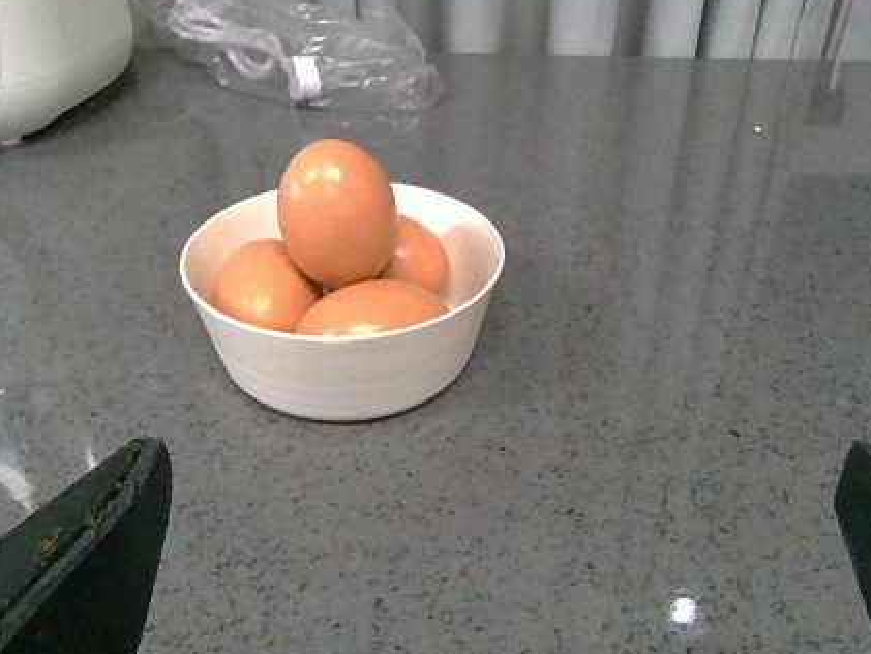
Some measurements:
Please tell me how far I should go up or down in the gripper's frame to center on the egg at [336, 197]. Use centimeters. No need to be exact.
Down 5 cm
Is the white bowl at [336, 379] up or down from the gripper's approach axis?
Down
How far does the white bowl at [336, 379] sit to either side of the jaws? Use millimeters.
Left 37 mm
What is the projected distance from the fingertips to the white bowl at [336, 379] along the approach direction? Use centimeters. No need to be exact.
Approx. 14 cm
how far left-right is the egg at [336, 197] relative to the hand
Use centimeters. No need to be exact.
Left 4 cm
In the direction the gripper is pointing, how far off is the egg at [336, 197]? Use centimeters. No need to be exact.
Approx. 18 cm
